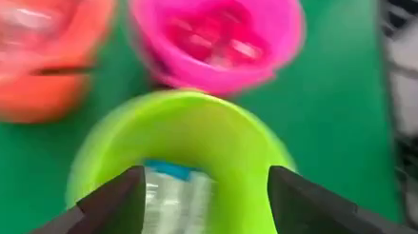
To point the jaws dead-on at the green bucket at pixel (243, 183), how much should they move horizontally and vertically in the gripper's own frame? Round it. 4cm right; 8cm down
